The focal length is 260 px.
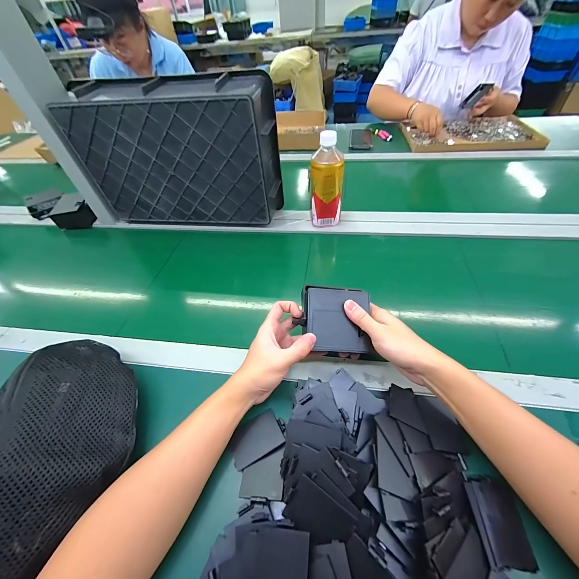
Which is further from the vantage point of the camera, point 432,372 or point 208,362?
point 208,362

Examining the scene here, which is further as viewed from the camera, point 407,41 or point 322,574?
point 407,41

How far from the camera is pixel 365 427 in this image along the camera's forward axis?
293mm

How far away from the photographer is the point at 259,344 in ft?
1.052

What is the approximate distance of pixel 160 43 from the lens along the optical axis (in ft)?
3.448

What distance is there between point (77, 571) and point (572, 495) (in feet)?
1.299

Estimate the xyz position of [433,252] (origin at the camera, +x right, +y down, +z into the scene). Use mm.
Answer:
(292, -74, 522)

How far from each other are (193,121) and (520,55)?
4.117ft

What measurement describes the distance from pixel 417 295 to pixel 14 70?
849 mm

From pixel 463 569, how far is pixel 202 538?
0.807 ft

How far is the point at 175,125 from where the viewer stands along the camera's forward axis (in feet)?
1.494

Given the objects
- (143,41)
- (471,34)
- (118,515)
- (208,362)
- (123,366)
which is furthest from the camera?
(143,41)

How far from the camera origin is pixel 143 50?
1013 millimetres

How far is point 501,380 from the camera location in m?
0.340

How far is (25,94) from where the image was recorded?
46.4 centimetres

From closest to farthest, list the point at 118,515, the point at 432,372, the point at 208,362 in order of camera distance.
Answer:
1. the point at 118,515
2. the point at 432,372
3. the point at 208,362

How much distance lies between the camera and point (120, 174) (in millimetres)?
546

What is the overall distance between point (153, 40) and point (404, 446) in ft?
5.061

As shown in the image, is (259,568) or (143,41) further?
(143,41)

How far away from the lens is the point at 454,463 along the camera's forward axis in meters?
0.279

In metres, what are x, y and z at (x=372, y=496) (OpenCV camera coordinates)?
(0.078, 0.194, 0.242)

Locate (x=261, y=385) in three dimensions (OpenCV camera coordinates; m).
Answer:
(-0.034, 0.114, 0.305)

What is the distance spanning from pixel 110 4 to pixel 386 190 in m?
1.281
